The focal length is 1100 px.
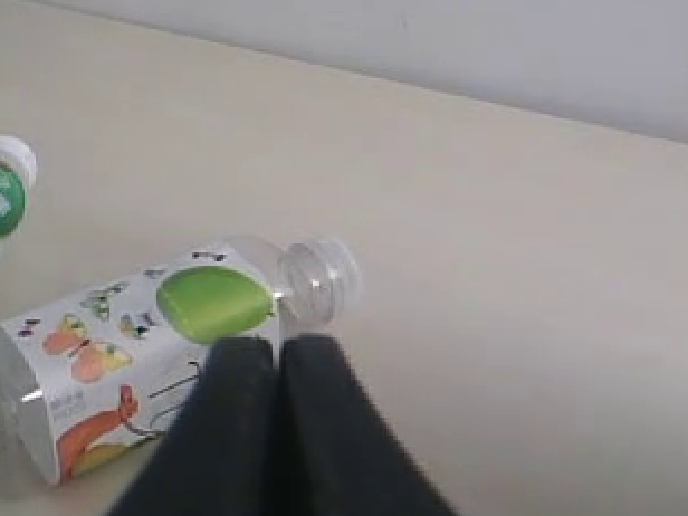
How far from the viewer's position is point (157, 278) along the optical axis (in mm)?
492

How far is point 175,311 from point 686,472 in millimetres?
225

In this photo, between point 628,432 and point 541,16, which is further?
point 541,16

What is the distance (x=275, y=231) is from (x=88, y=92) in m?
0.245

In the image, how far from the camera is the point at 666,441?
1.661ft

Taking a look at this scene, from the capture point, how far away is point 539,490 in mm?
482

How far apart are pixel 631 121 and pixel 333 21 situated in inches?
9.10

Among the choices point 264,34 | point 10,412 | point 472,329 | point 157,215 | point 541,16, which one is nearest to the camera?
point 10,412

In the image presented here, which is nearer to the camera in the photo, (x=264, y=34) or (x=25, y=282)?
(x=25, y=282)

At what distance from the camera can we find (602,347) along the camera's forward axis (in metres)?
0.561

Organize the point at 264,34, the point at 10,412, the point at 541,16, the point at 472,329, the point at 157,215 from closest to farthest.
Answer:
1. the point at 10,412
2. the point at 472,329
3. the point at 157,215
4. the point at 541,16
5. the point at 264,34

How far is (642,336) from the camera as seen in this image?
56.8cm

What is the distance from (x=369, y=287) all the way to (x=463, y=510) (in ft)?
0.519

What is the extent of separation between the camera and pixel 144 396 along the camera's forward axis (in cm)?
46.7

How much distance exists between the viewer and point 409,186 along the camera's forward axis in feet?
2.267

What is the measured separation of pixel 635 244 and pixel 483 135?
0.493 ft

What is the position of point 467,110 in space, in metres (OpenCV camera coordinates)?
(0.088, -0.104, 0.781)

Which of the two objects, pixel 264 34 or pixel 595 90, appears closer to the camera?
pixel 595 90

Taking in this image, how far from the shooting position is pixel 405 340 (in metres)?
0.562

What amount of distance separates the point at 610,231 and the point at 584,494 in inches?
8.30

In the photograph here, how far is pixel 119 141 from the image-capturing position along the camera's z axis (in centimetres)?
74.1

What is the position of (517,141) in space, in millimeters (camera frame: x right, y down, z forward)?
(116, -78, 742)

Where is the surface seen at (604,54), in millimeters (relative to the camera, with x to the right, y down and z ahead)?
(177, -138, 751)
